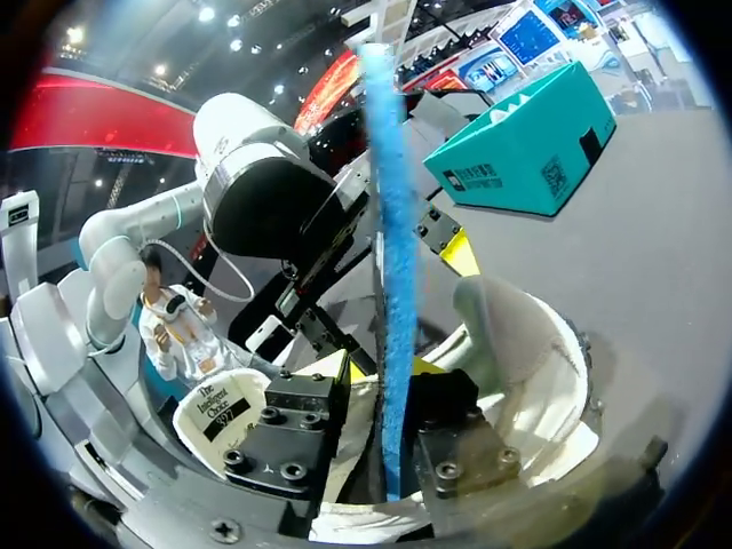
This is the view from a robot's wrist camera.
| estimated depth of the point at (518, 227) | 0.305 m |
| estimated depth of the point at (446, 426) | 0.061 m |
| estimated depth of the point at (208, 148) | 0.184 m |
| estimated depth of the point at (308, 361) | 0.496 m |
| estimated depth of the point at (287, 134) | 0.188 m |
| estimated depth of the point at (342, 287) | 0.808 m |
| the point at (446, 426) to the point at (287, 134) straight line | 0.232 m |
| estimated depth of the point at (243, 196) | 0.111 m |
